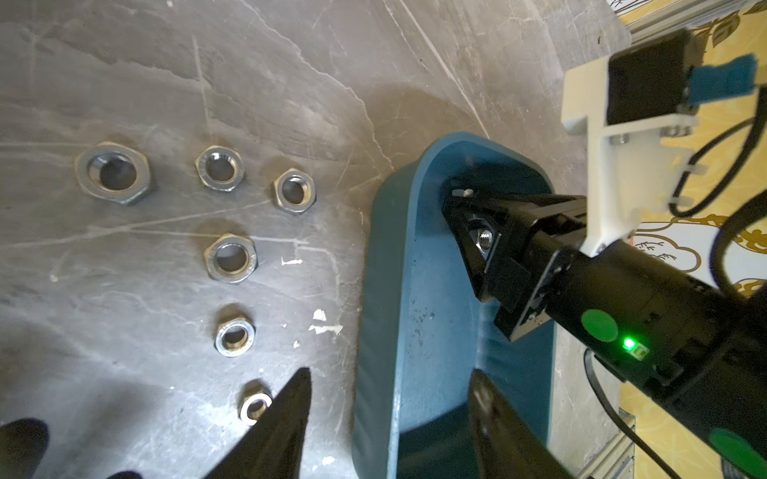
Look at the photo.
1. What is the separation between the fingertips and the small nut at (294,185)?
120 mm
2. distance from fingertips to the hex nut at (230,348)?
101 mm
